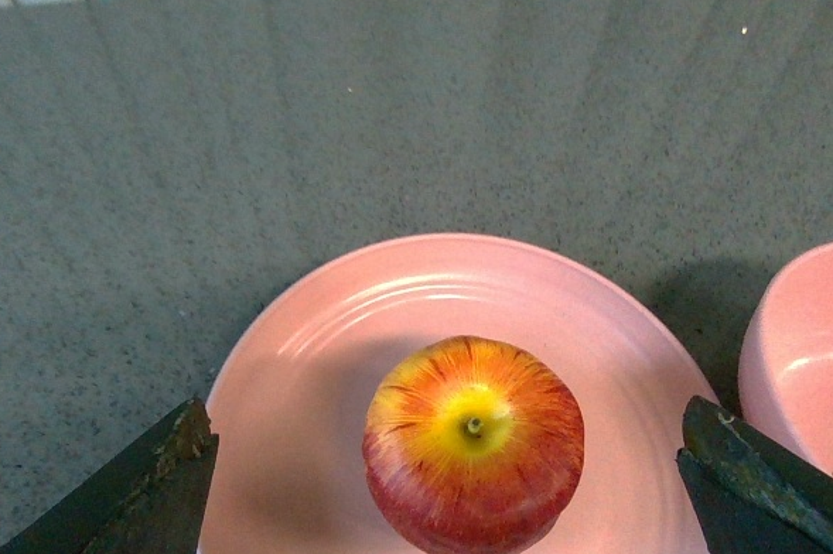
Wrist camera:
With respect to the fingers, the plate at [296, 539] is located on the left.
Straight-line range from the fingertips to the apple: 7 centimeters.
In the end effector frame, the vertical misalignment between the approach axis and the plate is 11 centimeters down.
For the fingertips to be even with the plate, the arm must advance 5 centimeters.
